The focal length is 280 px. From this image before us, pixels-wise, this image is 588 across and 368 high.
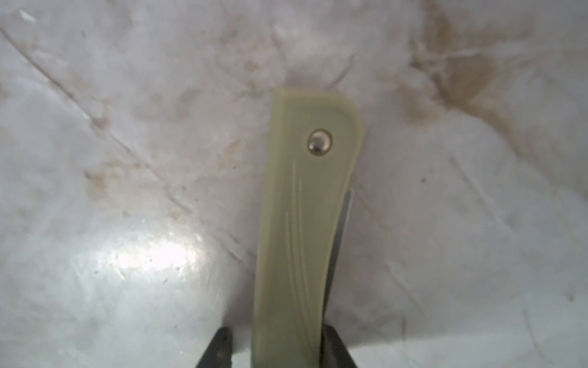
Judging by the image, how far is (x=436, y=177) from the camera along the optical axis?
0.08 m

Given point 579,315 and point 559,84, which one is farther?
point 579,315

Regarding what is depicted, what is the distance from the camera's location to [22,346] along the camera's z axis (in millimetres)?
93

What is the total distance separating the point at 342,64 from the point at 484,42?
0.03m

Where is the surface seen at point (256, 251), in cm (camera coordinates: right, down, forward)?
(-1.2, 1.9, 8.5)

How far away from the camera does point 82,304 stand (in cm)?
8.8

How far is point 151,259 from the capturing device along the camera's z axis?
0.08 metres

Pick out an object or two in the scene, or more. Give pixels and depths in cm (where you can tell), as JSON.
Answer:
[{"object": "marble table", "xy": [54, 150], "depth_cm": 7.2}, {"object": "sage green knife", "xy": [297, 236]}]

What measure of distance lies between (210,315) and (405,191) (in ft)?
0.23

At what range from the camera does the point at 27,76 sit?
0.07 m

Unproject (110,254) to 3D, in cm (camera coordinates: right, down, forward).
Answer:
(-5.6, 2.0, 8.3)

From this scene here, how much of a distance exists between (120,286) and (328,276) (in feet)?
0.22

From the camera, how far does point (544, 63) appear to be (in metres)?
0.07

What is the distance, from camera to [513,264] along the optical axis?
0.09 meters

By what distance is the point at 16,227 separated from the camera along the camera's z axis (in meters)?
0.08

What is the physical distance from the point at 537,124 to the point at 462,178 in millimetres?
21

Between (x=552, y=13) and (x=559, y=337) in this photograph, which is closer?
(x=552, y=13)
